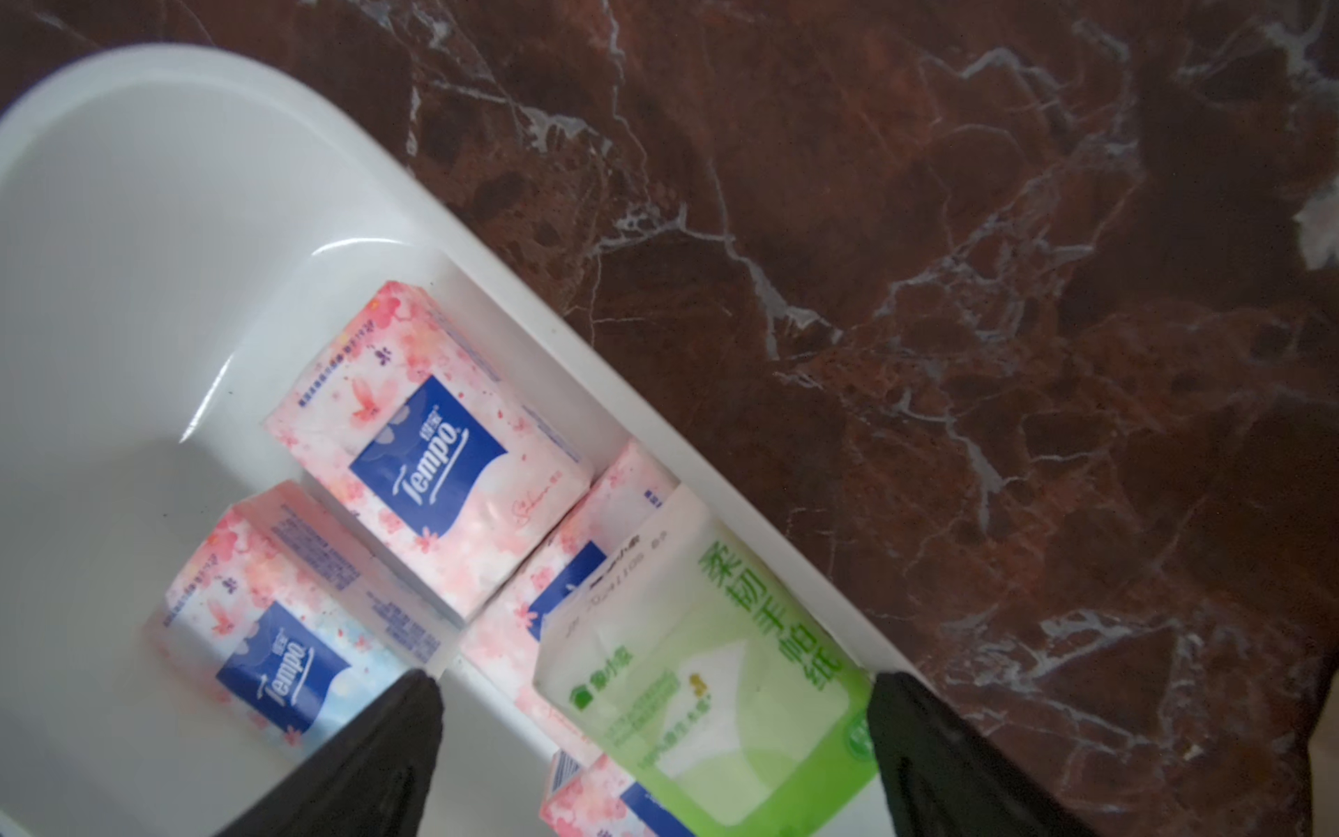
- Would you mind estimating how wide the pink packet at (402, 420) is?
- Around 0.072 m, I'd say.
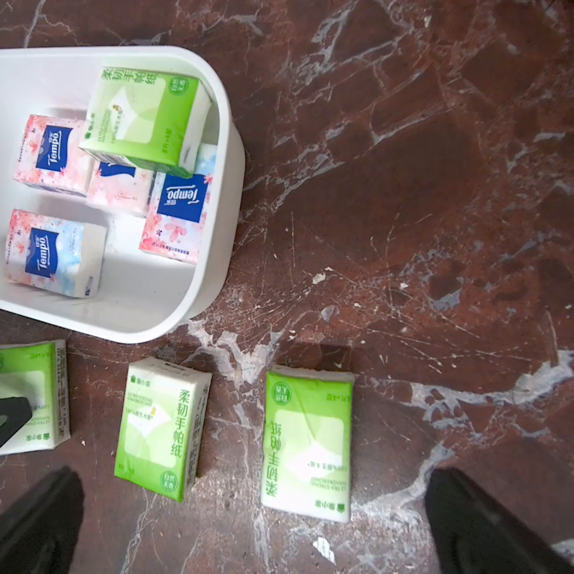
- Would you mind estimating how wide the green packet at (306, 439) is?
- Around 0.050 m, I'd say.
